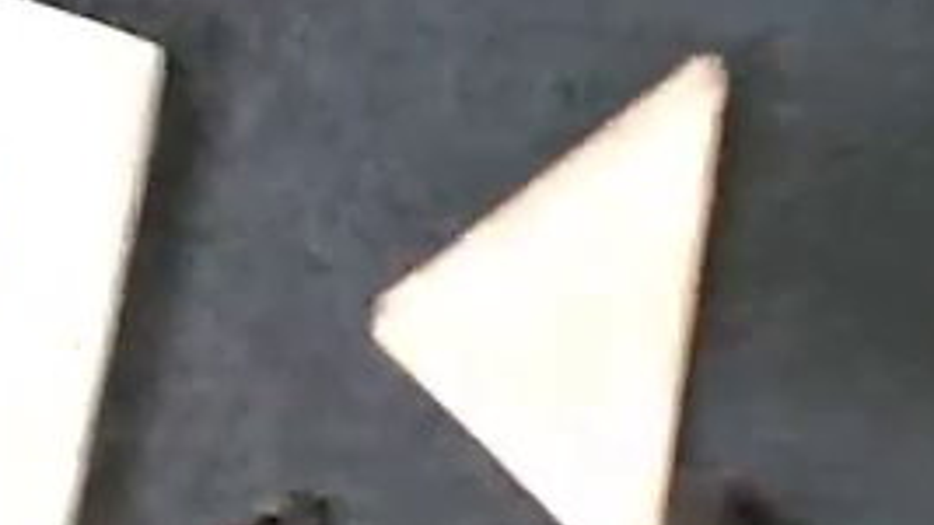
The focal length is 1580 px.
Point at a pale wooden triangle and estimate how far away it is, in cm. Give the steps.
Position in the image: (547, 330)
Edge pixels: (396, 285), (690, 329)
Span in pixels = √((690 - 396)² + (329 - 285)²) = 297 px
True span ≈ 2.6 cm
Depth = focal length × true span / span in pixels = 1580 × 2.6 / 297 = 13.8 cm
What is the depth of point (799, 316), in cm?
13.8
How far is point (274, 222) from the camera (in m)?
0.137
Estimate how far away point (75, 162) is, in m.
0.129
